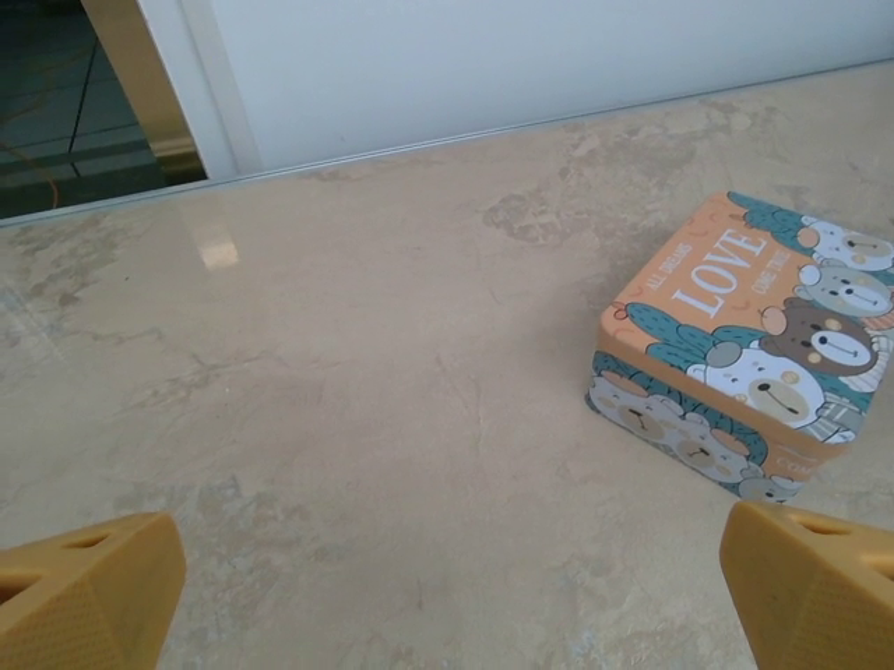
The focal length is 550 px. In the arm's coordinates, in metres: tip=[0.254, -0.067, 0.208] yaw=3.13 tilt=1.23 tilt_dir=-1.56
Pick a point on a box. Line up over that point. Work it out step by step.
Box: pixel (743, 349)
Going straight down, the gripper lands: below the image
Offset right in the image ≈ 0.148 m
Offset up in the image ≈ 0.149 m
Image right, in the arm's axes = (cos(yaw), sin(yaw)) = (cos(3.13), sin(3.13)) = (-1.000, 0.012)
Image up, in the arm's axes = (-sin(yaw), cos(yaw)) = (-0.012, -1.000)
Move = offset right × image right + offset up × image up = 0.148 × (-1.000, 0.012) + 0.149 × (-0.012, -1.000) = (-0.150, -0.147) m
Goal = tip + move = (0.254, -0.067) + (-0.150, -0.147) = (0.104, -0.214) m
Distance to move = √((-0.150)² + (-0.147)²) = 0.210 m
Lined up before moving (within 0.02 m)? 0.210 ≥ 0.02, so no
